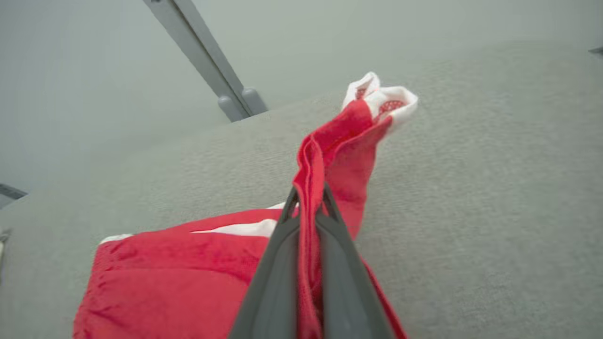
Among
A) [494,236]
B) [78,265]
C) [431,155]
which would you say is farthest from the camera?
[78,265]

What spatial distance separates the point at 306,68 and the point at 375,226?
45.0 cm

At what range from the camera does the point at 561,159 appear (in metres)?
0.191

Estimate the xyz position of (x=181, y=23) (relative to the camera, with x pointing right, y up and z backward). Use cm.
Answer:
(-23.5, 28.7, -44.9)

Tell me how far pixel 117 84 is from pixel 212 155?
0.436m

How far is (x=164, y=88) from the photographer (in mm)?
555

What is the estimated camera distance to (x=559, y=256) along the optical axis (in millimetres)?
155

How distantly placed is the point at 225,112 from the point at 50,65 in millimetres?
387

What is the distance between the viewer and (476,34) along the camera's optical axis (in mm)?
495

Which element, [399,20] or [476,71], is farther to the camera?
[399,20]

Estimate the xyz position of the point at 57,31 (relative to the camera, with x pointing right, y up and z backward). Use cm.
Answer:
(-48.2, 27.2, -42.9)

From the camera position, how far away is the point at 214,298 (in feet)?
0.543

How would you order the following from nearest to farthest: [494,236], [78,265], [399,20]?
[494,236], [78,265], [399,20]

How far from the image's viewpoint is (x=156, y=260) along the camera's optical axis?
0.192 m

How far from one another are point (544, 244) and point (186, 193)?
1.082 ft

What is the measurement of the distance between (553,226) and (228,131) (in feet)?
1.138

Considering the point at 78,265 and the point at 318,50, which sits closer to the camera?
the point at 78,265

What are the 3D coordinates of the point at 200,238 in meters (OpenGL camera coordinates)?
(-0.086, -0.059, -0.198)

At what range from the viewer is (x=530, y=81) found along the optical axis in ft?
0.802

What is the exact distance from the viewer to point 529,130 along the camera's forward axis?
0.696ft

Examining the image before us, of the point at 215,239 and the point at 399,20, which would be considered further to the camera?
the point at 399,20

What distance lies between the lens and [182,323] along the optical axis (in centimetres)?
15.9
